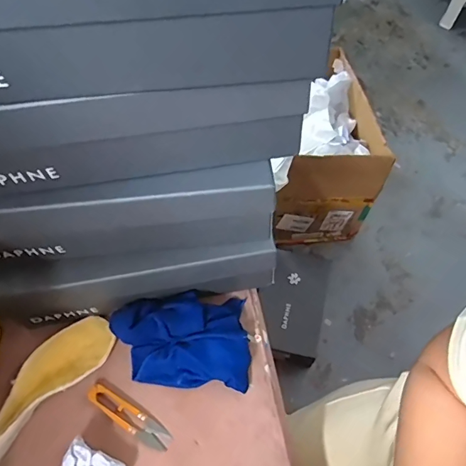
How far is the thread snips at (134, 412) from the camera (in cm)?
44.3
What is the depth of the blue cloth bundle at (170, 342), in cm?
46.8
